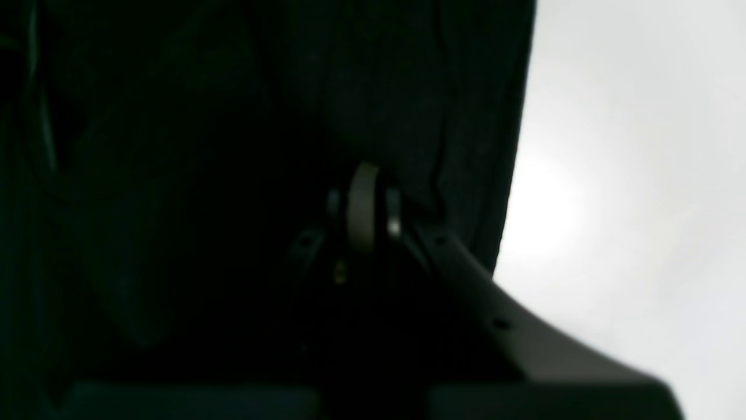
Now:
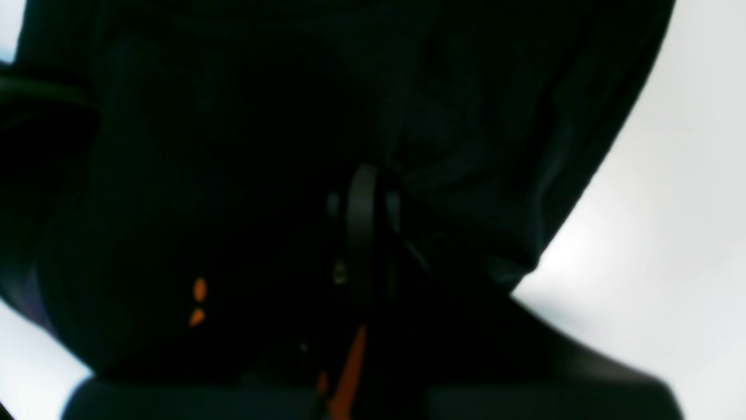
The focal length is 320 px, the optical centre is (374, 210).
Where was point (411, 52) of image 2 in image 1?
out of view
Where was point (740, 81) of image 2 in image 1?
out of view
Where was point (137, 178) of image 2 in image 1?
[42, 87]
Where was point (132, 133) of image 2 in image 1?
[33, 37]
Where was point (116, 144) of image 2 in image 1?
[18, 52]
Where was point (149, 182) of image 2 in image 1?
[55, 90]
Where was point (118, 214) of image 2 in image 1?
[25, 128]
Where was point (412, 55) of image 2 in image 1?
out of view
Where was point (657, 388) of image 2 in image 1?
on the gripper
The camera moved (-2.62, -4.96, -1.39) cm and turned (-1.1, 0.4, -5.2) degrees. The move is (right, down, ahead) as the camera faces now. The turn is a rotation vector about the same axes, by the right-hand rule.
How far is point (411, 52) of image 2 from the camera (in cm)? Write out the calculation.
In image 1: out of view, so can't triangulate
Depth: about 13.3 cm
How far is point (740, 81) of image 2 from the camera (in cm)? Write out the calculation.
In image 1: out of view, so can't triangulate
Depth: about 15.4 cm
